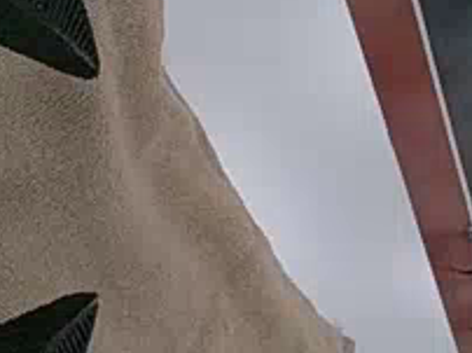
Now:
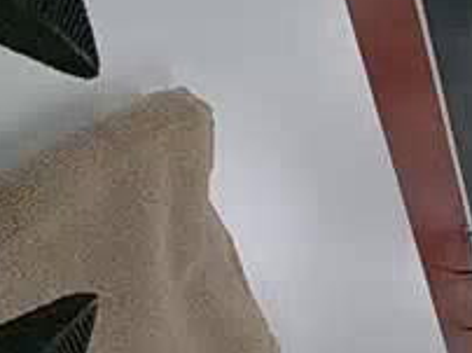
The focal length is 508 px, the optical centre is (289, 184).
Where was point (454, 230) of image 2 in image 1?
[459, 230]
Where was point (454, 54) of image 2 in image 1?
[452, 55]
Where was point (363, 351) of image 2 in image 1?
[370, 339]
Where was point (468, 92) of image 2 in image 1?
[468, 92]
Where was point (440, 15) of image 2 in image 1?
[437, 15]
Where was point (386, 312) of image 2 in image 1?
[393, 300]
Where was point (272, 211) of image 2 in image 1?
[274, 194]
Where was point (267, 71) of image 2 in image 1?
[265, 53]
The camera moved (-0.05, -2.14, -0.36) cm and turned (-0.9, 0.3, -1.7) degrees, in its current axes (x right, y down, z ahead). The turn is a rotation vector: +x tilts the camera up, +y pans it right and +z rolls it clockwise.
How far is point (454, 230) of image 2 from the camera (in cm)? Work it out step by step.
In image 1: (459, 230)
Lens distortion: small
With the camera's turn undone = (459, 230) rotated by (0.9, -0.3, 1.7) degrees = (455, 227)
Shift in y = 227 - 230 = -3 px, too small to triangulate
Estimated depth ≈ 340.0 cm
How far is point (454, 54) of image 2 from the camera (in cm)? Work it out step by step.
In image 1: (452, 55)
Lens distortion: small
With the camera's turn undone = (452, 55) rotated by (0.9, -0.3, 1.7) degrees = (454, 52)
Shift in y = 52 - 54 = -2 px, too small to triangulate
Estimated depth ≈ 348.2 cm
